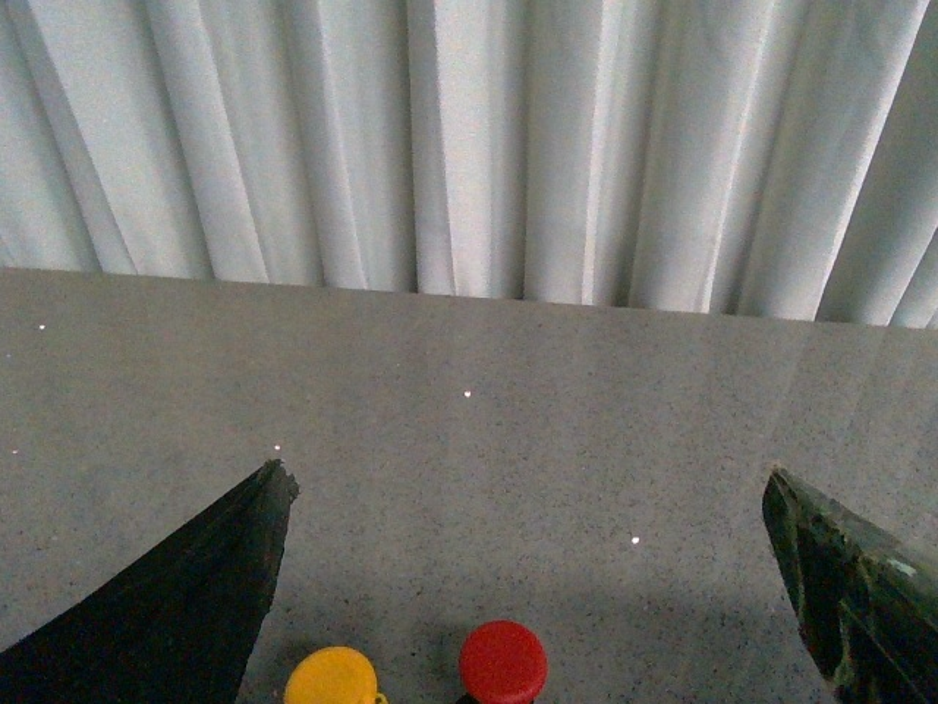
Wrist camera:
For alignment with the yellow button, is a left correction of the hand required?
yes

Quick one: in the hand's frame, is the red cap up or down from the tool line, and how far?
0.16 metres down

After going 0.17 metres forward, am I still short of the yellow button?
no

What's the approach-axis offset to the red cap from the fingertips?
0.07 metres

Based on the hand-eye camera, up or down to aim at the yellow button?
down

